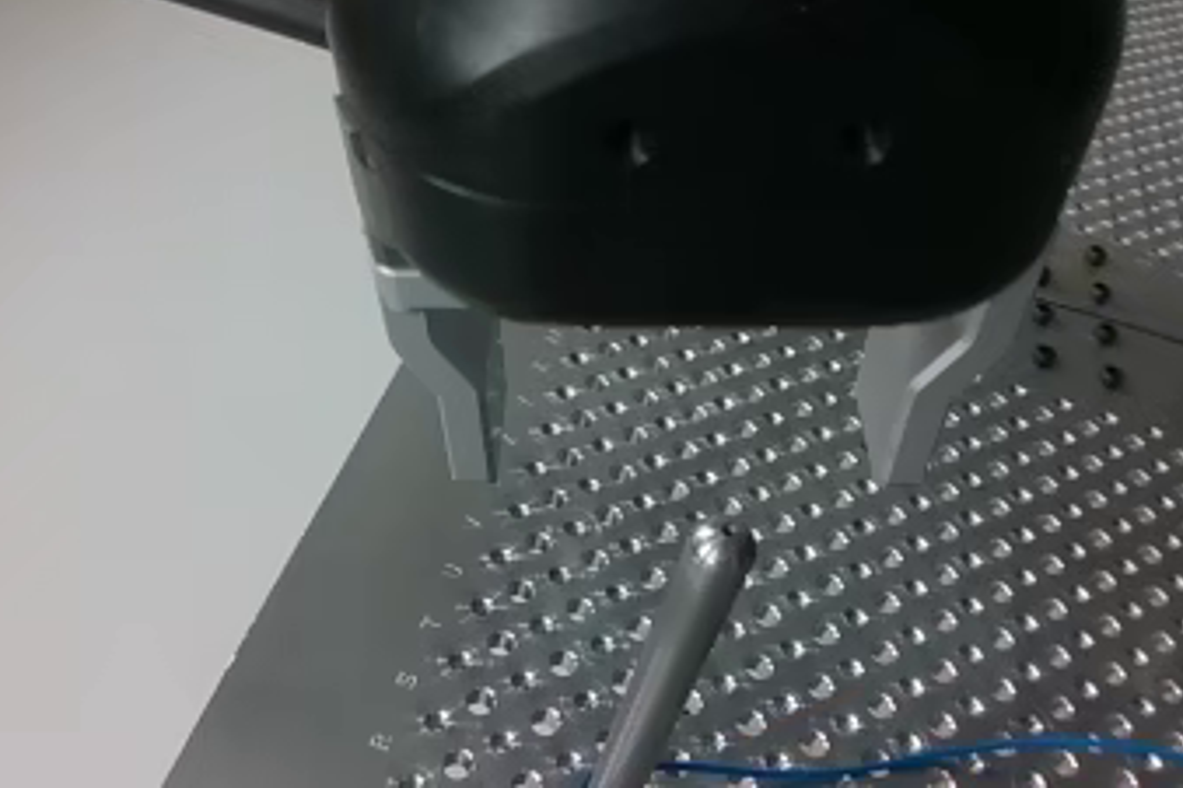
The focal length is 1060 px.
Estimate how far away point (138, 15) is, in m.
0.570
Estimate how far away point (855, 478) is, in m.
0.403
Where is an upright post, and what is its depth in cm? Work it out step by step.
Pixel: (691, 593)
Endpoints: (645, 647), (699, 672)
Apparent span = √((699 - 645)² + (672 - 647)²) = 60 px
Real span ≈ 1.1 cm
Distance from the camera = focal length × real span / apparent span = 1060 × 1.1 / 60 = 19.4 cm
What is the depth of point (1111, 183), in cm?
58.6
